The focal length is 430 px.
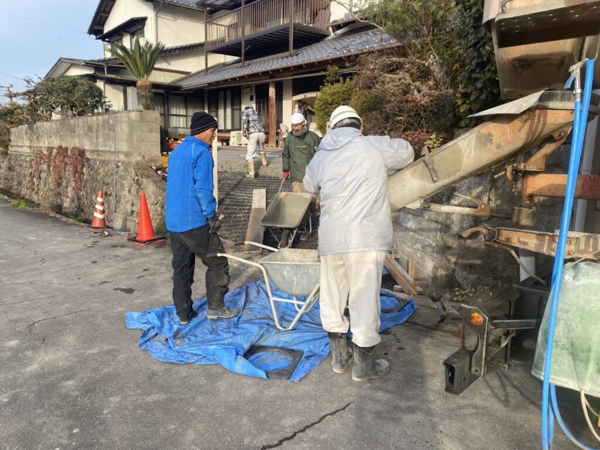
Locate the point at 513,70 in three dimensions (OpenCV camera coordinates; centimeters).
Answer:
(147, -106, 298)

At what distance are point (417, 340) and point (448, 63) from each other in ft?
13.6

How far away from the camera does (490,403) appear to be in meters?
2.86

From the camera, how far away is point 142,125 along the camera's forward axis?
941 centimetres

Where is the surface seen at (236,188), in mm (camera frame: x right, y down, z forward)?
(-1406, -810, 9570)

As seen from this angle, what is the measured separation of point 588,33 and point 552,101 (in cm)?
41

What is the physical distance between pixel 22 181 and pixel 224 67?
1000 cm

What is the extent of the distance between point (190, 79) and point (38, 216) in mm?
12547

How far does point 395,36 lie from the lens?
7031 mm

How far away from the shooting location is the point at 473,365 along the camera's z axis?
283 centimetres

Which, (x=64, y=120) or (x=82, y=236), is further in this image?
(x=64, y=120)

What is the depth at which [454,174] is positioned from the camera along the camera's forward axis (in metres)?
3.00

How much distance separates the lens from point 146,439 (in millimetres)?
2566

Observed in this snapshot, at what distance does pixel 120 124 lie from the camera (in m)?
9.74

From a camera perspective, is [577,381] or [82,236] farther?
[82,236]

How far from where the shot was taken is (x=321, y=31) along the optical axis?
52.0 feet

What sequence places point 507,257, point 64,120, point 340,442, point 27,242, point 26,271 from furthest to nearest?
point 64,120 → point 27,242 → point 26,271 → point 507,257 → point 340,442

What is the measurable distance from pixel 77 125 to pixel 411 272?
1081 centimetres

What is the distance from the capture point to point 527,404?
283cm

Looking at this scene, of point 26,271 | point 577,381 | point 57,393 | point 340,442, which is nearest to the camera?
point 577,381

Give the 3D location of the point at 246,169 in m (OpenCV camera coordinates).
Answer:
(-1.32, -1.39, 10.77)

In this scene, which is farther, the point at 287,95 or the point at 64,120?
the point at 287,95

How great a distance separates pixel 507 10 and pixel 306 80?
46.8 feet
